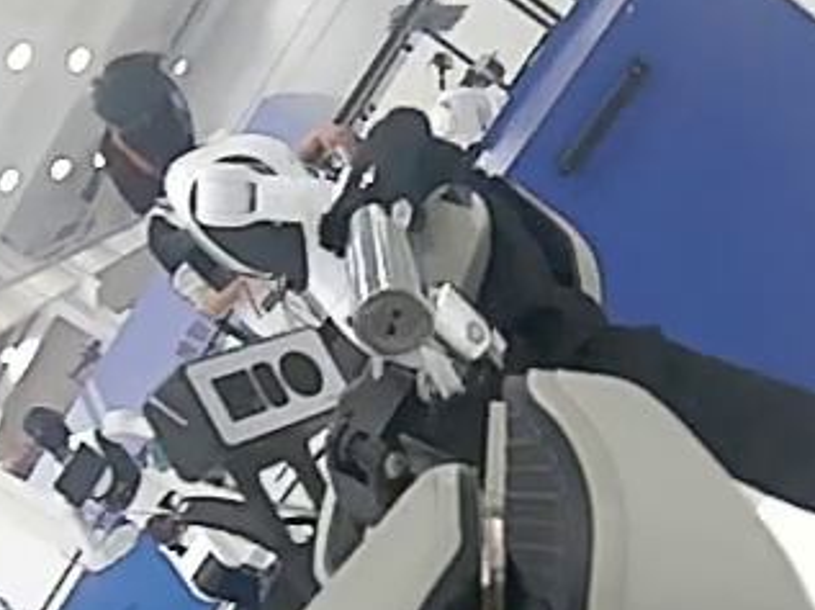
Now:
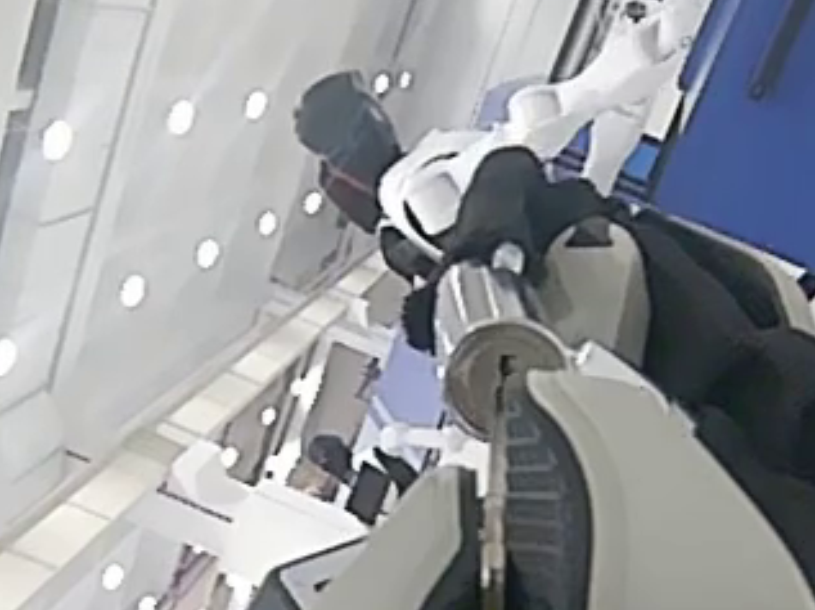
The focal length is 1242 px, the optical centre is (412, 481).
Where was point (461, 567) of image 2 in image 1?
on the gripper
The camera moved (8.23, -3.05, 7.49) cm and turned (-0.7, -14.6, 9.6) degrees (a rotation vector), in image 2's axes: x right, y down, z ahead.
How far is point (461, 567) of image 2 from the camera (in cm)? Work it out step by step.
In image 1: it moves with the camera, so can't triangulate
Depth by eye ~ 11.4 cm
